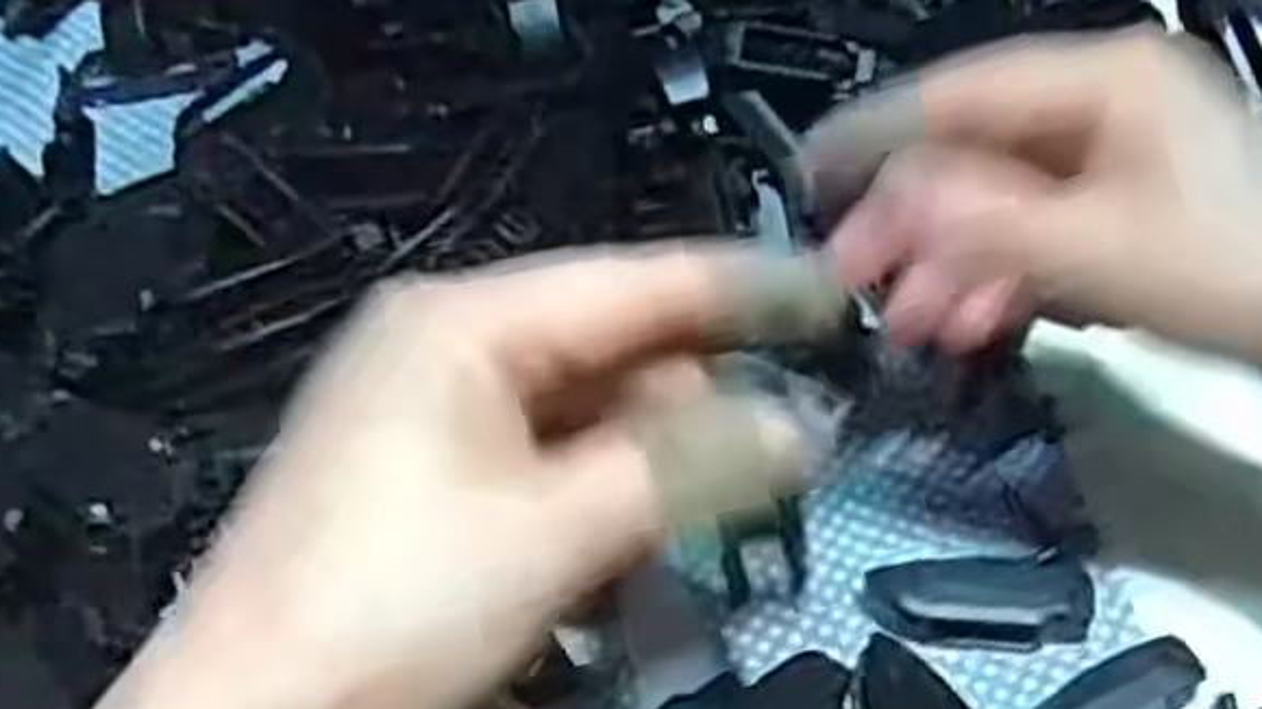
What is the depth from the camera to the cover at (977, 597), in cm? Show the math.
Opposite edges: (860, 602), (1094, 602)
Physical span parallel to the image plane ≈ 5.8 cm
Apparent span = 1094 − 860 = 234 px
Focal length ≈ 1480 px
Distance from the camera = focal length × physical span / apparent span = 1480 × 5.8 / 234 = 36.7 cm
